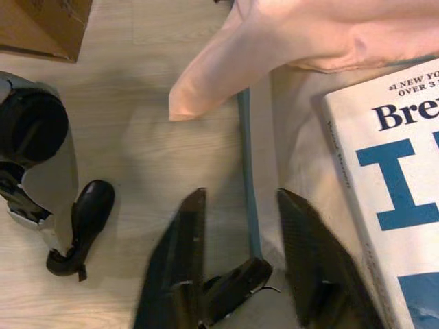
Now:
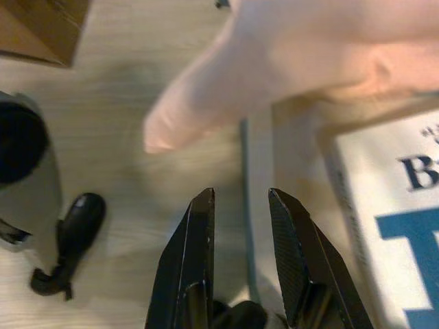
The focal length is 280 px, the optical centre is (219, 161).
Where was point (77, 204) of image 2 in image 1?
[88, 190]
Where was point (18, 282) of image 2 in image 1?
[35, 264]
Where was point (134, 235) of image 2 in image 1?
[141, 218]
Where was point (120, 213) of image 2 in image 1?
[128, 198]
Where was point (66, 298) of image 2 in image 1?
[80, 279]
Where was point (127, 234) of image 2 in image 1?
[136, 217]
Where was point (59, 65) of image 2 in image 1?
[65, 60]
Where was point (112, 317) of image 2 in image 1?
[123, 295]
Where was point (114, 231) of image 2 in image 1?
[123, 215]
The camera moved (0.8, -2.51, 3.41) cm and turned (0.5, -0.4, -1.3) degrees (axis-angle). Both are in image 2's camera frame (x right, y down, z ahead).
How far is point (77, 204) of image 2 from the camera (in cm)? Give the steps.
In image 1: (88, 190)
Lens distortion: small
With the camera's turn undone = (88, 190) rotated by (-0.5, 0.4, 1.3) degrees = (90, 189)
Disparity in y = 189 - 204 = -15 px
Pixels from centre = 189 - 161 = 28 px
Depth = (focal length × move down - pixels from centre × move ahead) / disparity = (280 × (-2.51) - 28 × 3.41) / (-15) = (-702.8 - 95.48) / (-15) = -798.28 / (-15) = 53.2 cm
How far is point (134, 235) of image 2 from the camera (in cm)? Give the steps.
In image 1: (141, 218)
Lens distortion: small
With the camera's turn undone = (141, 218) rotated by (-0.5, 0.4, 1.3) degrees = (142, 219)
Disparity in y = 219 - 235 = -16 px
Pixels from centre = 219 - 161 = 58 px
Depth = (focal length × move down - pixels from centre × move ahead) / disparity = (280 × (-2.51) - 58 × 3.41) / (-16) = (-702.8 - 197.78) / (-16) = -900.58 / (-16) = 56.3 cm
